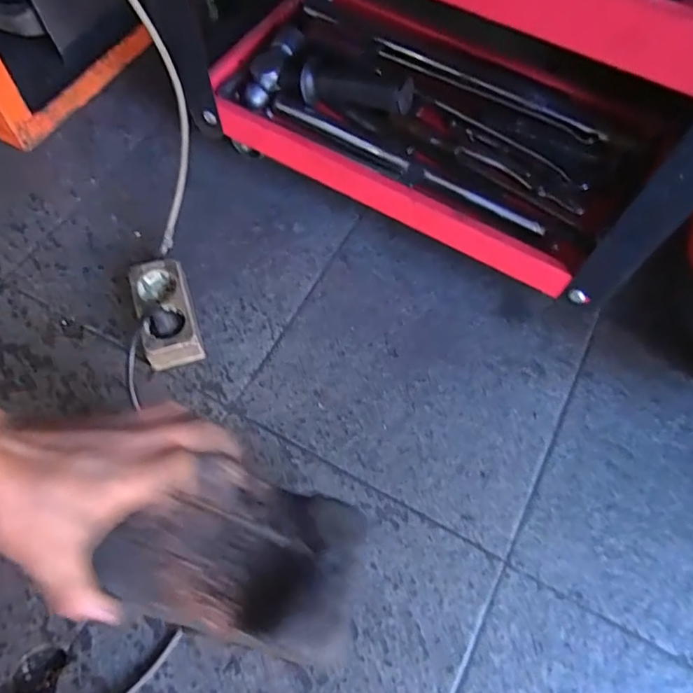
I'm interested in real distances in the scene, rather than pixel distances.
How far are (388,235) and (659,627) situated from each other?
1.535ft

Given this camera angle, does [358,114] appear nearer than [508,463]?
No

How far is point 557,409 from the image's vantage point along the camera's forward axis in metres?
0.545

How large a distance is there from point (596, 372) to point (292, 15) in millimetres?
554

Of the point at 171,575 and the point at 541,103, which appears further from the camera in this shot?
the point at 541,103

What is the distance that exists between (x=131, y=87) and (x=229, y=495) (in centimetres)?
59.5

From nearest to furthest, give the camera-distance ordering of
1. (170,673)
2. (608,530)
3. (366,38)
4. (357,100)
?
1. (170,673)
2. (608,530)
3. (357,100)
4. (366,38)

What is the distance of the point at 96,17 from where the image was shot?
2.255ft

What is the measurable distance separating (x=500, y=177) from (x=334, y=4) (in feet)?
1.061

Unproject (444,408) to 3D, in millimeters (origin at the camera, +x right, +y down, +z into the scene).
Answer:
(100, 63, 540)

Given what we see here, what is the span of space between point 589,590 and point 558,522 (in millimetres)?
61

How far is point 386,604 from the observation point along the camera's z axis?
46.3 centimetres

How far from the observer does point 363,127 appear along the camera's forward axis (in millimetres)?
589

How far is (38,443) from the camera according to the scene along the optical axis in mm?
312

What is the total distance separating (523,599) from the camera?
0.469 meters

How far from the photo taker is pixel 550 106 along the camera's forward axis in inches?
23.57

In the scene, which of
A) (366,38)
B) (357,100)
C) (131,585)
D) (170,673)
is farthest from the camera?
(366,38)

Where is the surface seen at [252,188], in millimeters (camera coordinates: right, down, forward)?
(-116, -194, 649)

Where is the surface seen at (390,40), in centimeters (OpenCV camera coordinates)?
(5.4, -37.5, 64.6)

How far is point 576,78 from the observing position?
619mm

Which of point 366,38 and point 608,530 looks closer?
point 608,530

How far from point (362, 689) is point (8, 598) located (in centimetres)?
30.9

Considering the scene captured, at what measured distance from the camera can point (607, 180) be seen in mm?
573
